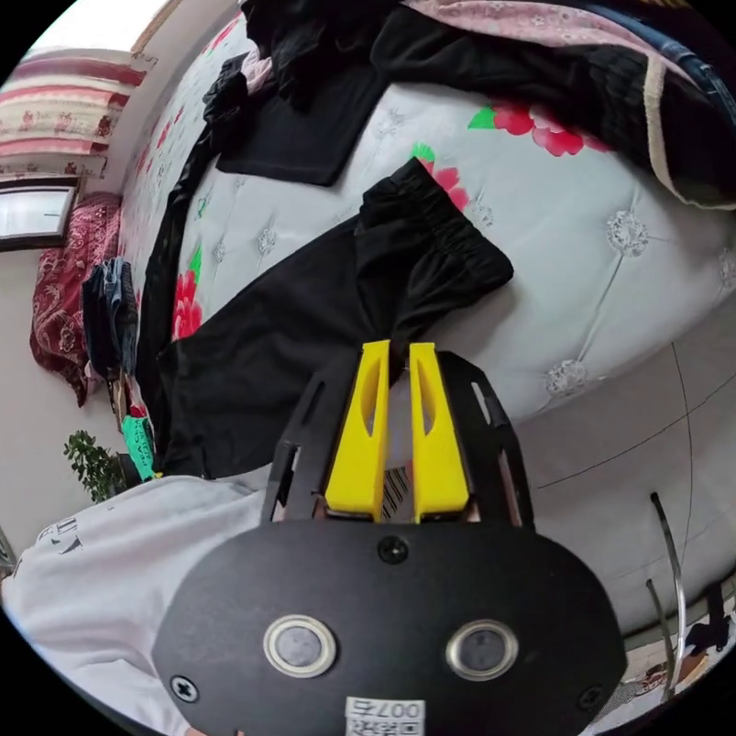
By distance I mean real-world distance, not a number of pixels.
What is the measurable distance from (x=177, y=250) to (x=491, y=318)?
24.69 inches

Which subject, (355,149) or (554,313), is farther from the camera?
(355,149)

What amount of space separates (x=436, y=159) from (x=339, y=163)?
10.4 cm

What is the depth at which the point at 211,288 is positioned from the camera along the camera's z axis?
14.50 inches

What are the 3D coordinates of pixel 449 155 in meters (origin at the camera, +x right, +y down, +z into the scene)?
(0.068, -0.181, 0.166)

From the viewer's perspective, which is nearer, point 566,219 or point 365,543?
point 365,543

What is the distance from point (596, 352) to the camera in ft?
0.463

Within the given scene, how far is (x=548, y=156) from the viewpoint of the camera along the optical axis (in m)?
0.126

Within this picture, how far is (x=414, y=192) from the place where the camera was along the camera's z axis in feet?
0.548

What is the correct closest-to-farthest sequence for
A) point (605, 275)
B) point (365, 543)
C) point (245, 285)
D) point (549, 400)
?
point (365, 543), point (605, 275), point (549, 400), point (245, 285)

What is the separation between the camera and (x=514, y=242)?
157mm

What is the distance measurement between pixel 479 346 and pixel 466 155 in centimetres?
16.3

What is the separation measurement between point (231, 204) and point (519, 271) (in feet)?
1.335

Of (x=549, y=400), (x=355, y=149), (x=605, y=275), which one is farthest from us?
(x=355, y=149)

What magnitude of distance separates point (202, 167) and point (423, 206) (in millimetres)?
526

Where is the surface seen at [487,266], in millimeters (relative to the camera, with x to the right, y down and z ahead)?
(81, -68, 154)

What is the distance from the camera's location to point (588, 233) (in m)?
0.125

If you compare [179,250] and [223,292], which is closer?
[223,292]

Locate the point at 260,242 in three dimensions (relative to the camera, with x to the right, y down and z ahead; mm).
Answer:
(-140, -158, 290)

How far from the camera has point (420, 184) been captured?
0.542ft

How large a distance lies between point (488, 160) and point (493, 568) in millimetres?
248

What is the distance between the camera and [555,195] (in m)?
0.132

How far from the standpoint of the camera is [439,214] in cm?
16.6
